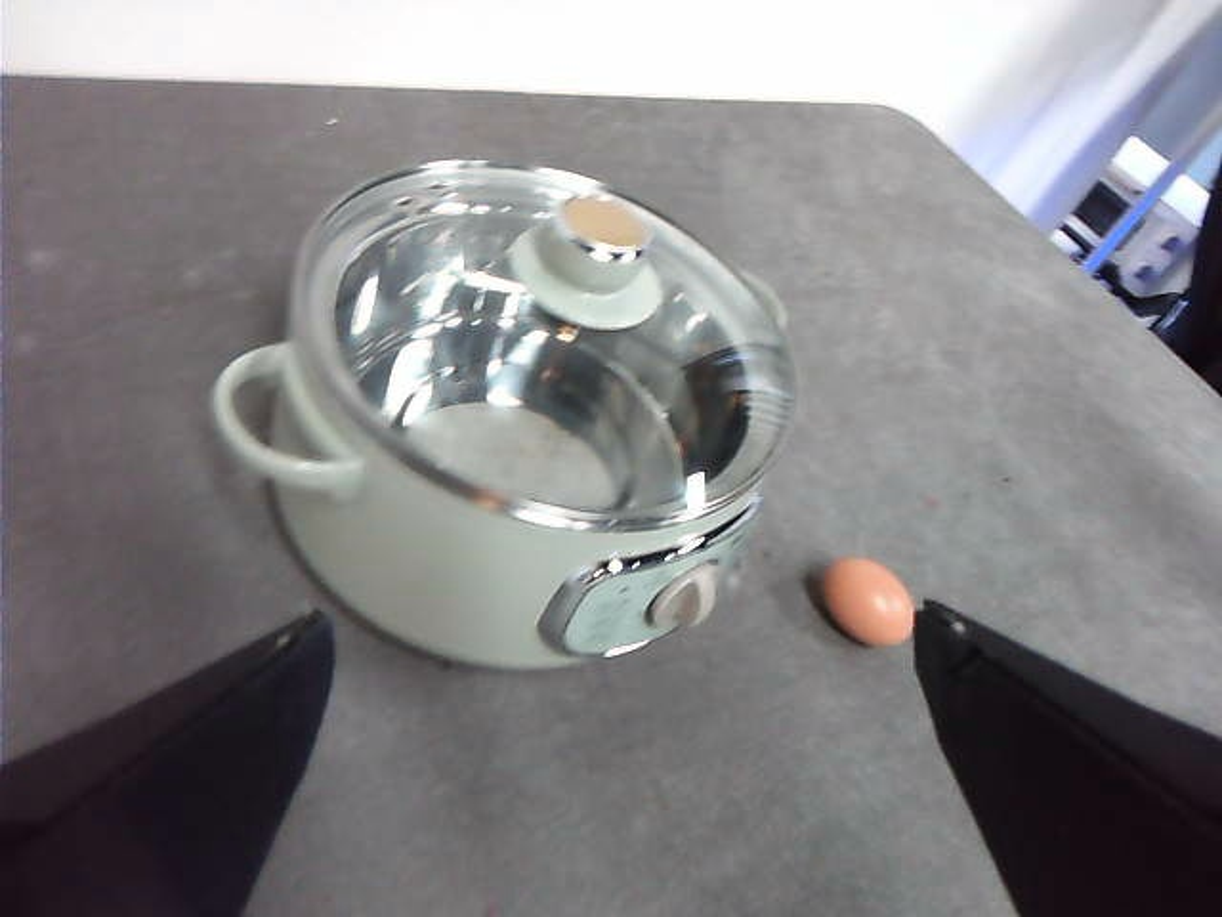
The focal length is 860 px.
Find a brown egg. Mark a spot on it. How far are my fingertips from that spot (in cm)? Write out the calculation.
Where the fingertips would meet: at (624, 634), depth ≈ 13.3 cm
Brown egg: at (867, 600), depth ≈ 51.0 cm
Forward = object depth - fingertip depth = 51.0 - 13.3 = 37.7 cm
Right of the fingertips ≈ 14.2 cm
Down from the fingertips ≈ 5.6 cm
Straight-line distance = sqrt(forward^2 + right^2 + down^2) = sqrt(37.7^2 + 14.2^2 + 5.6^2) = 40.7 cm
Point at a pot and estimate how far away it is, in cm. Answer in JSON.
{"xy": [537, 392], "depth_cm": 52.9}
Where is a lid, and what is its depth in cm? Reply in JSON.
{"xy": [548, 352], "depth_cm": 51.2}
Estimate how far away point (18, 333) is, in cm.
47.7
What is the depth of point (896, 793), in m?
0.467
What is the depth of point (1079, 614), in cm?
60.4
